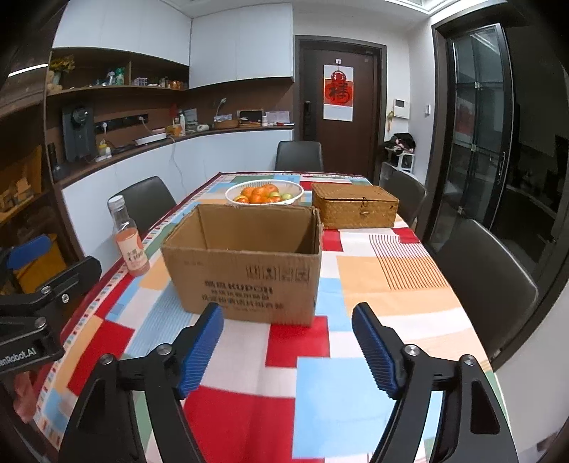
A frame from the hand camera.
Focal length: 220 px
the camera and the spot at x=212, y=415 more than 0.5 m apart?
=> Nope
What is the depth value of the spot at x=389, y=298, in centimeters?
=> It's about 39.6 cm away.
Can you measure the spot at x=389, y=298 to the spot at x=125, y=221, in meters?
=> About 0.588 m.
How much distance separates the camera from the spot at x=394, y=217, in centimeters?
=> It's about 64.1 cm away.
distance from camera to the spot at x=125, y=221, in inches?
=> It's 15.4 in away.
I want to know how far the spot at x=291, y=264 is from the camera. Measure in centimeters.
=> Its depth is about 27.1 cm.
